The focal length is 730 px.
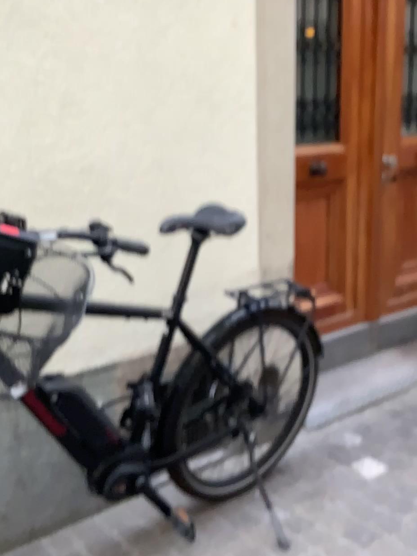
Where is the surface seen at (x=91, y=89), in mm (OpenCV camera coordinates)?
(-353, -567, 2197)

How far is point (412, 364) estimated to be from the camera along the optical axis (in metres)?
3.59

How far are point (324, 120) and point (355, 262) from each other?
2.36 ft

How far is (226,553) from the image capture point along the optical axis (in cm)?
223

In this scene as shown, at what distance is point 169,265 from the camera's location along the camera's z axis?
245cm

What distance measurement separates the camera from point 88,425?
1.97m

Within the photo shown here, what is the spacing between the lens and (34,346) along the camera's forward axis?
1433 mm

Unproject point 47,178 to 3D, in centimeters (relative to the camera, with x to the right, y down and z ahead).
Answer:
(-48, -30, 216)

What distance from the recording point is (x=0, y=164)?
2068 mm

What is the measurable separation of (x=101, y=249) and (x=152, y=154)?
0.60 m

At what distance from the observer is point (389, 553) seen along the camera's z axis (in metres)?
2.21

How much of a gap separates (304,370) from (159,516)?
683 millimetres

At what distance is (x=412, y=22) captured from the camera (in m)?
3.53

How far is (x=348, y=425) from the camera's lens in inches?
119

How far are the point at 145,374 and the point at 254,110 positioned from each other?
1.04 m

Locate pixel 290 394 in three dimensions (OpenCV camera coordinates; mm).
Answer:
(313, 441, 2781)

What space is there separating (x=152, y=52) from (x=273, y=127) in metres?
0.59

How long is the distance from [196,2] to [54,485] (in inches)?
64.0
